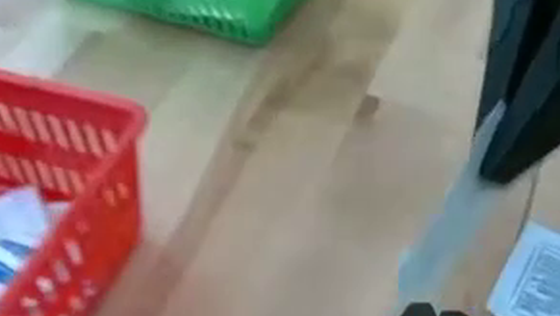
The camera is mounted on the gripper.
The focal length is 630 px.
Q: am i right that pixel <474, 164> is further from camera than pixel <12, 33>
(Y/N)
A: N
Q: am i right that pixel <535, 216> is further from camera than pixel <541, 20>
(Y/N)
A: Y
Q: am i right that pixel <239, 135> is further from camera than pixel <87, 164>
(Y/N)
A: Y
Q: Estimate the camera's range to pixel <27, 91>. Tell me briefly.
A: Around 236 mm.
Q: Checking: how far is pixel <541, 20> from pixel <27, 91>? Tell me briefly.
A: Around 173 mm, point to point.
